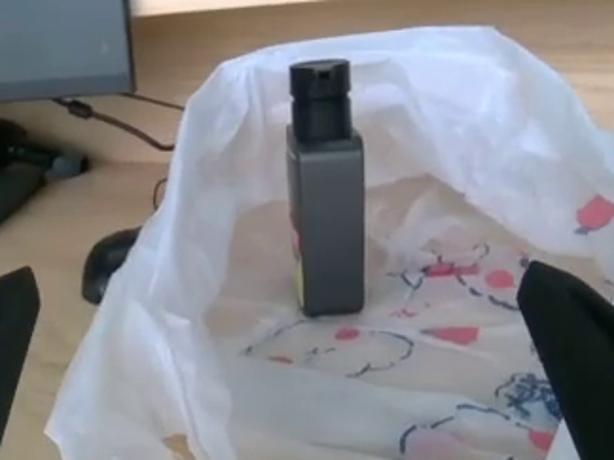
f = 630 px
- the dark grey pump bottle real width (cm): 3.9
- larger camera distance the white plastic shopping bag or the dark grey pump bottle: dark grey pump bottle
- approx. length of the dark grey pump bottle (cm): 14.0
